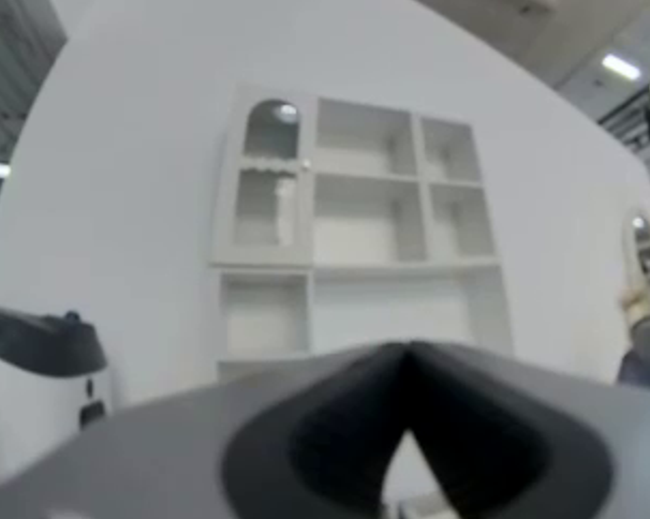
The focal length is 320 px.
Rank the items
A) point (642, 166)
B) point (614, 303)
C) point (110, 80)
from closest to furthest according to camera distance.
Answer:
1. point (110, 80)
2. point (614, 303)
3. point (642, 166)

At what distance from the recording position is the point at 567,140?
1.598 metres

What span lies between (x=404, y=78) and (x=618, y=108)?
5316 mm

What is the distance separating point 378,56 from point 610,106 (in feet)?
25.673

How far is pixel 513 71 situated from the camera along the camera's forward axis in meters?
1.653

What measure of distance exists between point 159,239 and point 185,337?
349 millimetres

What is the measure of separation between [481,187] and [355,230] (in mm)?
533

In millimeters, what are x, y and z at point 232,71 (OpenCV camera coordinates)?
(-453, -817, 1311)

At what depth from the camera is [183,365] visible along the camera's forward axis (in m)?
1.095

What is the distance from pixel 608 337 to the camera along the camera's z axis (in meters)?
1.352

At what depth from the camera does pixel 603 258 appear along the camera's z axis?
4.763ft

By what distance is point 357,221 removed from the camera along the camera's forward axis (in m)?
1.287

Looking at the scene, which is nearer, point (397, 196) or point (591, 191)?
point (397, 196)

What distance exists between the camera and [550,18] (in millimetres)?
4047

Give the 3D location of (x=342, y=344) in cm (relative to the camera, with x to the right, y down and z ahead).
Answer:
(5.6, 30.7, 119.2)

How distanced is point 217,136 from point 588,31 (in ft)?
21.299

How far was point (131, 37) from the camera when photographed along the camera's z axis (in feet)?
4.179

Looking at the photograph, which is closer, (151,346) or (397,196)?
(151,346)

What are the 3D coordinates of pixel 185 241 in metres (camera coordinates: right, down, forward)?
(-0.498, -0.052, 1.162)

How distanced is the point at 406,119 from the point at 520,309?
3.251ft

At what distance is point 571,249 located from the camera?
141.4cm

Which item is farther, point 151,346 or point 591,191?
point 591,191

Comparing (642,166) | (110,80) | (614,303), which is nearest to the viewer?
(110,80)
